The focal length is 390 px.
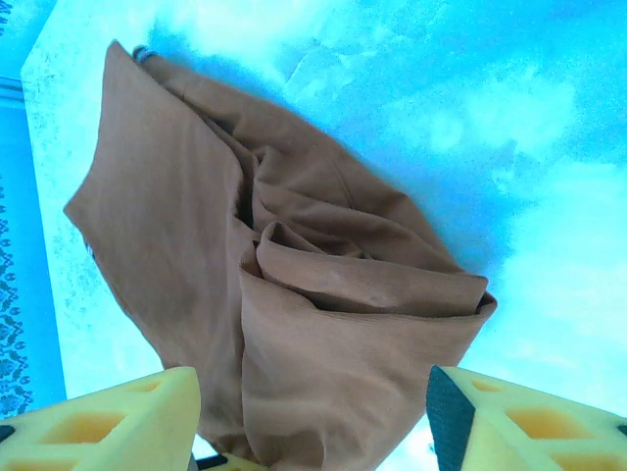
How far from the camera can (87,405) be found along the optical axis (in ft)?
0.232

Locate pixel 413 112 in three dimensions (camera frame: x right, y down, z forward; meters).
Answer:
(0.050, -0.064, 0.192)

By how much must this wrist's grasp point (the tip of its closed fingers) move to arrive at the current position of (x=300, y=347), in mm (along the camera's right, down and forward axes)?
(-7, 19, 99)

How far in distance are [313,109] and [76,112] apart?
0.411 metres

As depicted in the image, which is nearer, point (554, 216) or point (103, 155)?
point (554, 216)

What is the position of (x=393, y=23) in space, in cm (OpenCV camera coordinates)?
(4.1, -11.0, 19.5)

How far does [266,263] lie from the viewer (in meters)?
0.191

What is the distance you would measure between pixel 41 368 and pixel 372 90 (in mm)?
753

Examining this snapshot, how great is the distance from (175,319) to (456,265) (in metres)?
0.244

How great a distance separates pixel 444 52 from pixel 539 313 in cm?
12.5

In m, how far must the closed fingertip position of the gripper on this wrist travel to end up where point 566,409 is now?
0.051

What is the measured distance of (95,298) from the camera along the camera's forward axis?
0.511m

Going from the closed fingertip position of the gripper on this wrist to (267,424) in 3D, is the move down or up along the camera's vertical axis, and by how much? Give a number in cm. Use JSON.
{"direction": "down", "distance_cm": 7.5}

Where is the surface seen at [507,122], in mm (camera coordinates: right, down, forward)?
(83, -50, 164)

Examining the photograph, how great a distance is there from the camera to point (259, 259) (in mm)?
198

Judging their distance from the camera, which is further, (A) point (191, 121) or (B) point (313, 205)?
(A) point (191, 121)

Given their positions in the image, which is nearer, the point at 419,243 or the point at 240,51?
the point at 419,243

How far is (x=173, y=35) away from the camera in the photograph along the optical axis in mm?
329

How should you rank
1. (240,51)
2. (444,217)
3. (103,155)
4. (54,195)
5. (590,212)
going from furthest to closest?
(54,195) > (103,155) > (240,51) > (444,217) > (590,212)

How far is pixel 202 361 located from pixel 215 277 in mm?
72

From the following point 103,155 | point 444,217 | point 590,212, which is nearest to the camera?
point 590,212

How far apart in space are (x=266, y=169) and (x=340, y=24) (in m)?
0.092

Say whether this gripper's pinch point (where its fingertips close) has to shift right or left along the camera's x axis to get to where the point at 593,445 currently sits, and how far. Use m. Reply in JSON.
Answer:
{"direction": "right", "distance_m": 0.042}

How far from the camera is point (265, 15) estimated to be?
0.254 meters

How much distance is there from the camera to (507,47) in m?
0.162

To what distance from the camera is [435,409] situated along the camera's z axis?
0.089 meters

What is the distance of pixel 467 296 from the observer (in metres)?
0.157
